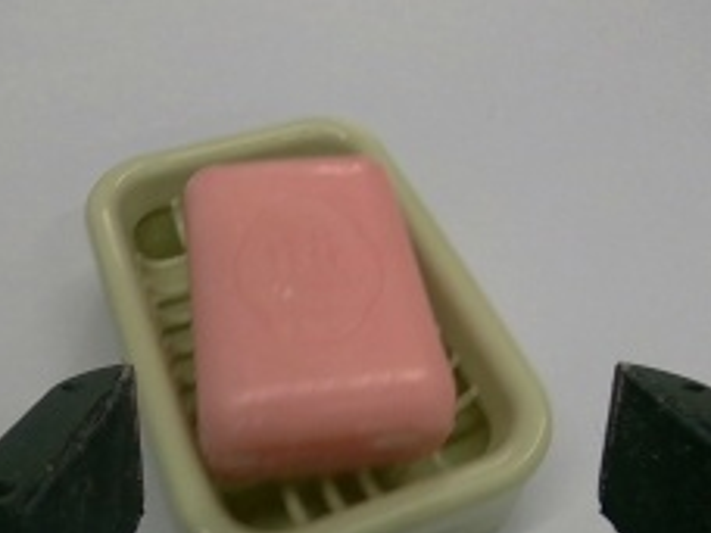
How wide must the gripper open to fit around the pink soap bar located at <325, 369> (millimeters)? 51mm.
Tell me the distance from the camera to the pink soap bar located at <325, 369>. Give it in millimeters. 137mm.
